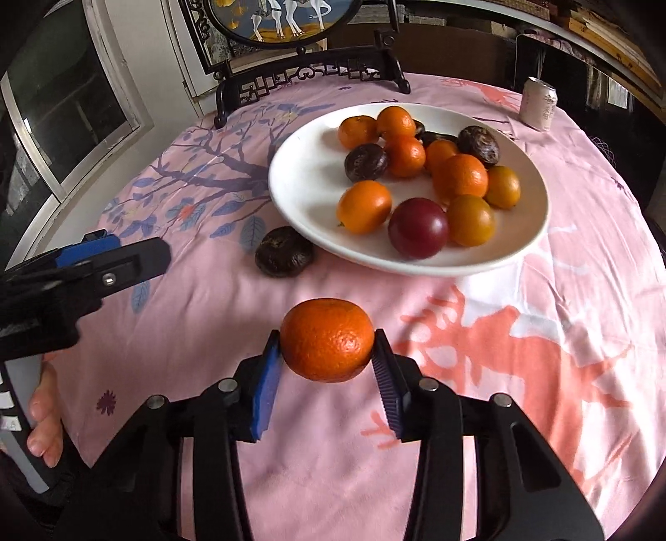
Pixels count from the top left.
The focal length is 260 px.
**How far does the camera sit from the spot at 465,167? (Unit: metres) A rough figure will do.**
It's 0.16 m away.

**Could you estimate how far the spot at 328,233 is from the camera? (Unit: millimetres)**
182 mm, roughly.

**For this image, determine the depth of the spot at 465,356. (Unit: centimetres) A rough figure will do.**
Maybe 13 cm.

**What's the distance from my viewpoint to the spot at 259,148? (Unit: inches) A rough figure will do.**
Depth: 12 in.

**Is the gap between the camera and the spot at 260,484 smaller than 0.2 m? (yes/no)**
Yes.

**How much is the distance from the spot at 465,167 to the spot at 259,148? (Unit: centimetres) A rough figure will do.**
Straight line: 27 cm.

